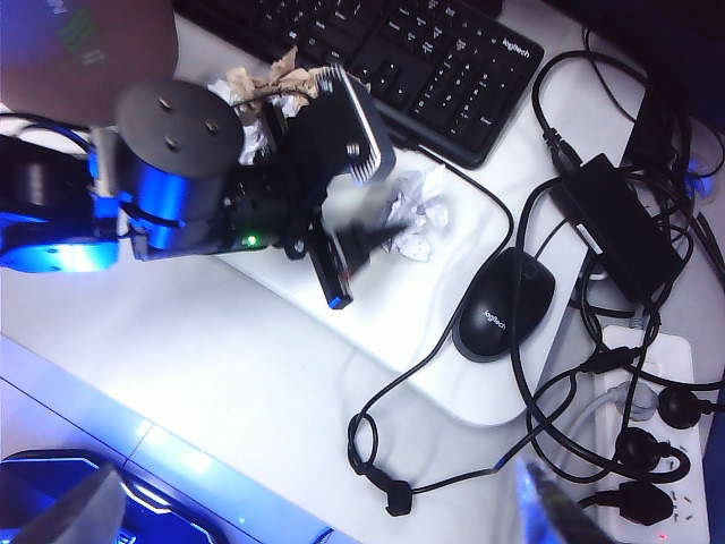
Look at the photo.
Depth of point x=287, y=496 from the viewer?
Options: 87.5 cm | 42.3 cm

42.3 cm

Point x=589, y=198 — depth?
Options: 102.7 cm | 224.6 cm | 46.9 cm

46.9 cm

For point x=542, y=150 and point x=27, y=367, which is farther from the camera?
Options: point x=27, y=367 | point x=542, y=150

point x=27, y=367

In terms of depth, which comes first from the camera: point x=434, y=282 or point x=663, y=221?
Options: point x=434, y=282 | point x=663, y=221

point x=434, y=282

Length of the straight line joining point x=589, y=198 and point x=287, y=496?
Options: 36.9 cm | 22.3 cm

36.9 cm

